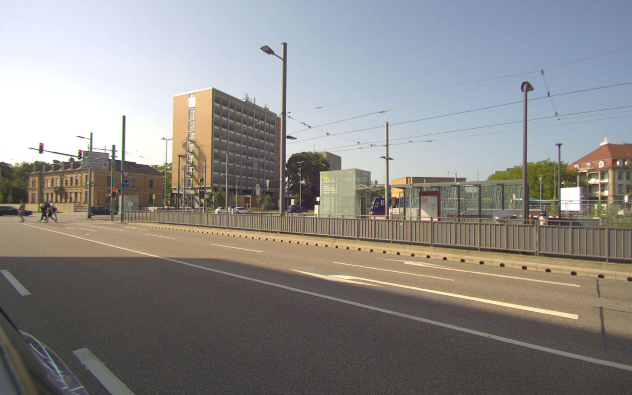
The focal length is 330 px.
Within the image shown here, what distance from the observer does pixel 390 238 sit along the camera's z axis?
11533mm

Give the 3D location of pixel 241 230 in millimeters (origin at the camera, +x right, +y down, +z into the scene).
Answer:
(-3668, 1775, 17397)

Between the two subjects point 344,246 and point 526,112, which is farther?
point 344,246

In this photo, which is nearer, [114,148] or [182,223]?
[182,223]

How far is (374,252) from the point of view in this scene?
436 inches

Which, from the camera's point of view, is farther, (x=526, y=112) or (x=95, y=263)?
(x=526, y=112)

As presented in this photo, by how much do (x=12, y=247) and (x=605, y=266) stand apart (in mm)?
17279

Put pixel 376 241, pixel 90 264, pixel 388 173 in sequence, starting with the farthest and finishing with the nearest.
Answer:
pixel 388 173
pixel 376 241
pixel 90 264

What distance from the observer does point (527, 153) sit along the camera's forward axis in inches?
358

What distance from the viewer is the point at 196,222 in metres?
20.2

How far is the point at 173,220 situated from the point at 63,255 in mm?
13091

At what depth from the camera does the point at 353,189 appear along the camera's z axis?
1020 inches

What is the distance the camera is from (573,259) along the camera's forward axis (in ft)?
26.7

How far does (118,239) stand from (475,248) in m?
13.8

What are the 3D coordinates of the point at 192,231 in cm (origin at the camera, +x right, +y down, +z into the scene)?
(-702, 204, 1935)

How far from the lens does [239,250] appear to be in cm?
1102

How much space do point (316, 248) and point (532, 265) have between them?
6626 mm

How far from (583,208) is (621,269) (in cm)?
3576

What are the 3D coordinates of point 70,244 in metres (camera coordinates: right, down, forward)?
(-8.78, 1.69, 11.99)

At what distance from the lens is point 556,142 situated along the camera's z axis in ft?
55.5

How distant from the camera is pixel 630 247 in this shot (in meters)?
7.58

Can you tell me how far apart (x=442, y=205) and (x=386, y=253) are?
11392mm

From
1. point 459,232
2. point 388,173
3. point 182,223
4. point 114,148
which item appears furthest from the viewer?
point 114,148
